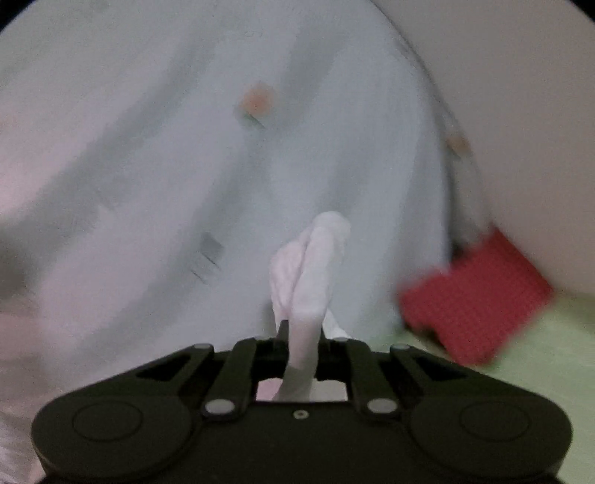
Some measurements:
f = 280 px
farther from camera (the red knobbly-textured square near (x=475, y=298) vs the spot at (x=139, y=272)) = red knobbly-textured square near (x=475, y=298)
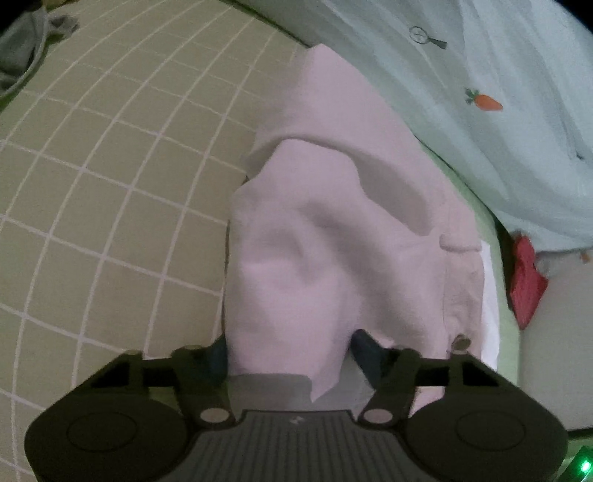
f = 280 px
farther from camera (the pale pink garment near (x=333, y=230) vs the spot at (x=401, y=78)) = spot at (x=401, y=78)
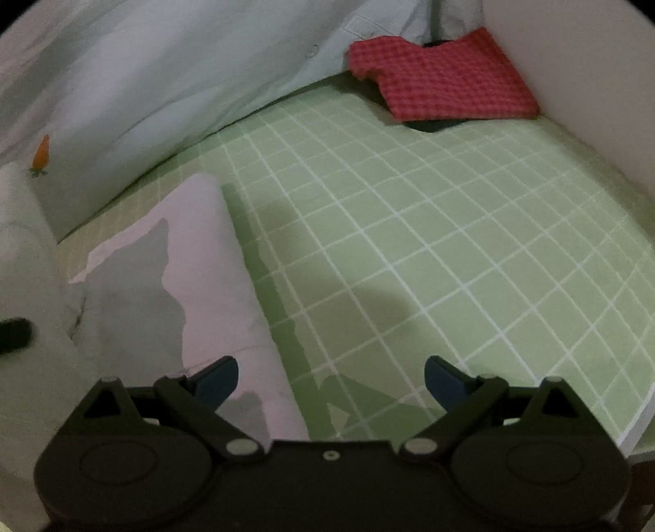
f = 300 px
farther from camera (the spot at (x=206, y=515) vs the green grid mat near (x=430, y=246)) = green grid mat near (x=430, y=246)
